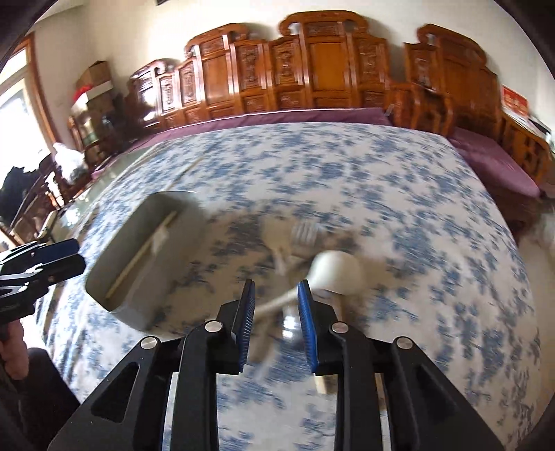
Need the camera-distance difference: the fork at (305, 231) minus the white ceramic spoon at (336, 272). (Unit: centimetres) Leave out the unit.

7.6

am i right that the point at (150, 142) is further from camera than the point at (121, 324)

Yes

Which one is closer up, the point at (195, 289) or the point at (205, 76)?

point at (195, 289)

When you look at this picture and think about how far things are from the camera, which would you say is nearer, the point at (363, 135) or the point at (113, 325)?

point at (113, 325)

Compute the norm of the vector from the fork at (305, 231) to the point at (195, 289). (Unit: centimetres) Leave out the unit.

16.0

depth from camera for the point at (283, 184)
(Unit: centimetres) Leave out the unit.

36.6

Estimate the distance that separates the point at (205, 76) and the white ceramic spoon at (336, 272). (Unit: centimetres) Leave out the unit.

151.7

